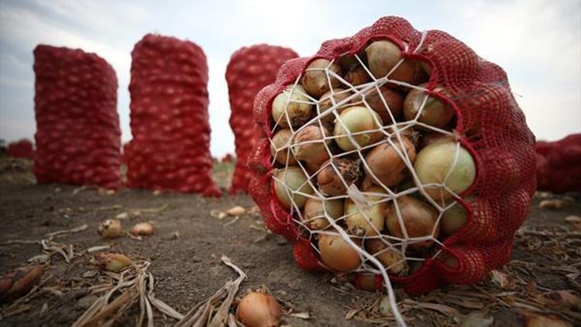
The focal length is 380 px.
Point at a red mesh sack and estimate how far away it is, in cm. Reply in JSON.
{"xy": [453, 124], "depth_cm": 54.6}
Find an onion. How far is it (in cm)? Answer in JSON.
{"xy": [441, 168], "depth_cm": 50.8}
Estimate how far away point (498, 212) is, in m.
0.547
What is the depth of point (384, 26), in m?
0.587
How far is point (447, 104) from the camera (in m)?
0.526
